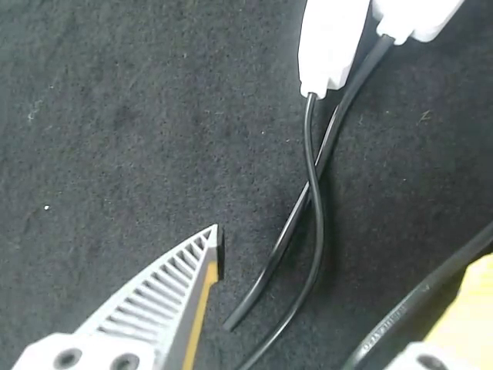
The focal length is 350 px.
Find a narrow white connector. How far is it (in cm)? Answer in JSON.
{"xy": [333, 25], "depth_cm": 12.8}
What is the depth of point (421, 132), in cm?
13.9
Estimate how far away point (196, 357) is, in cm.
15.1
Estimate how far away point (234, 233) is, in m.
0.154
